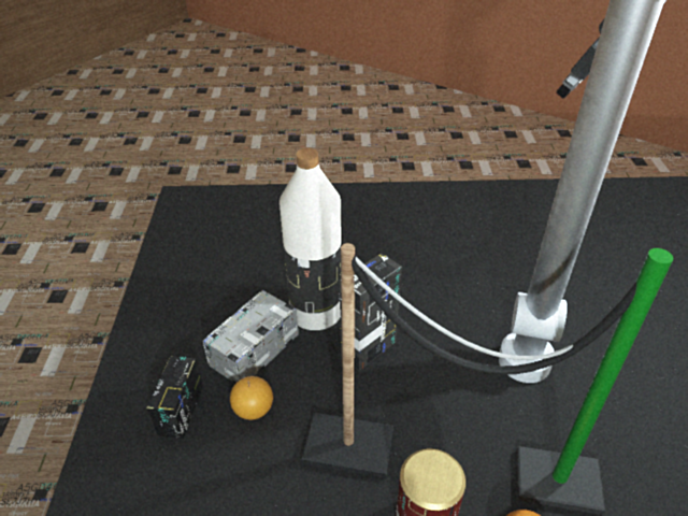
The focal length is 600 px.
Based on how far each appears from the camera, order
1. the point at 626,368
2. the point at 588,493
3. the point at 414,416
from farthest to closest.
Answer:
1. the point at 626,368
2. the point at 414,416
3. the point at 588,493

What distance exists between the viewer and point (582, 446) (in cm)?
71.8

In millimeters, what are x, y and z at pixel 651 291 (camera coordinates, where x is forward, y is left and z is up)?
(544, -279, -31)

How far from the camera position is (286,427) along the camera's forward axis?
857 mm

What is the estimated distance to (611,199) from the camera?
126.0 centimetres

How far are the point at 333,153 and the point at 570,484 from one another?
2.28 metres

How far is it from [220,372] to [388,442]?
28.2cm

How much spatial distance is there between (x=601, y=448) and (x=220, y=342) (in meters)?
0.56

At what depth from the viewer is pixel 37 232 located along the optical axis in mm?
2445

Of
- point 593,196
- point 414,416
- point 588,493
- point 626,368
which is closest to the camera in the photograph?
point 593,196

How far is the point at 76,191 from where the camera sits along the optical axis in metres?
2.66

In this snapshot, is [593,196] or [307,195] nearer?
[593,196]

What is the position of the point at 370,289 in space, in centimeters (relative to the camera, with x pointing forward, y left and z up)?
(61.7, -2.7, -3.3)

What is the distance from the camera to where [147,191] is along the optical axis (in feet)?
8.70

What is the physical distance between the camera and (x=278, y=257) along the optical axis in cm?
113.0

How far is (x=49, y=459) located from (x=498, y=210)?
1.40 metres

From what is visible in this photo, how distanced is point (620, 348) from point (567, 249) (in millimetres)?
181

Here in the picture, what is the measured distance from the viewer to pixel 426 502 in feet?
2.16

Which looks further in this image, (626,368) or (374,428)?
(626,368)

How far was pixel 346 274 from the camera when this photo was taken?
60.6cm

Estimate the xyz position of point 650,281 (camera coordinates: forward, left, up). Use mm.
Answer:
(536, -274, -21)

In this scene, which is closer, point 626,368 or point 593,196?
point 593,196

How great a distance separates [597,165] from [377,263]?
0.33 metres
